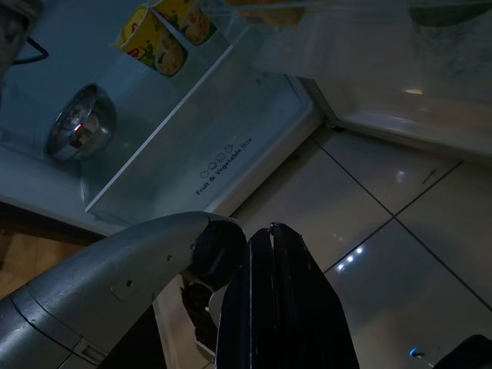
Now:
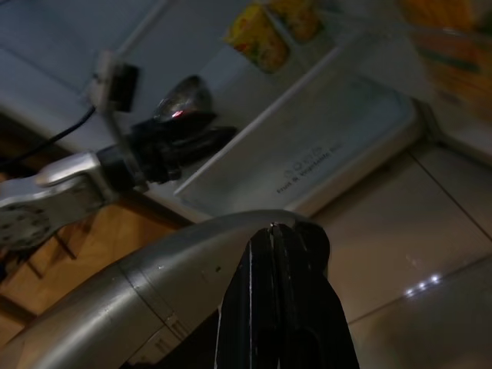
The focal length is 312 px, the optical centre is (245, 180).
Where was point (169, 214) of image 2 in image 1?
[82, 234]
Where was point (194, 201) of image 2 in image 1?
[109, 215]
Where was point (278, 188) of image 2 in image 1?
[197, 190]
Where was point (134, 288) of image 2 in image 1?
[28, 322]
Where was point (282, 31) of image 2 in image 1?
[176, 34]
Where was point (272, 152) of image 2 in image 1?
[184, 155]
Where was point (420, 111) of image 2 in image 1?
[316, 101]
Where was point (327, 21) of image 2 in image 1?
[219, 22]
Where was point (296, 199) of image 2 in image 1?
[216, 198]
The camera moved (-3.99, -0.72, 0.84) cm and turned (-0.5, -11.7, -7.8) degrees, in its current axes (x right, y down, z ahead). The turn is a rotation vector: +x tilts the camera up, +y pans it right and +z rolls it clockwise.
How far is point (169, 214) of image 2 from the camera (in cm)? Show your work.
Match in image 1: (82, 234)
Lens distortion: small
With the camera's turn undone = (82, 234) rotated by (0.5, 11.7, 7.8) degrees = (151, 210)
Shift in x = 151 − 169 = -18 px
Pixels from centre = 151 − 245 = -94 px
Depth = (focal length × move right − pixels from centre × move ahead) / shift = (312 × (-3.99) − (-94) × 0.84) / (-18) = (-1244.88 − (-78.96)) / (-18) = -1165.92 / (-18) = 64.8 cm
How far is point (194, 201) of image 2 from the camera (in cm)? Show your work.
Match in image 1: (109, 215)
Lens distortion: small
With the camera's turn undone = (109, 215) rotated by (0.5, 11.7, 7.8) degrees = (176, 197)
Shift in x = 176 − 194 = -18 px
Pixels from centre = 176 − 245 = -69 px
Depth = (focal length × move right − pixels from centre × move ahead) / shift = (312 × (-3.99) − (-69) × 0.84) / (-18) = (-1244.88 − (-57.96)) / (-18) = -1186.92 / (-18) = 65.9 cm
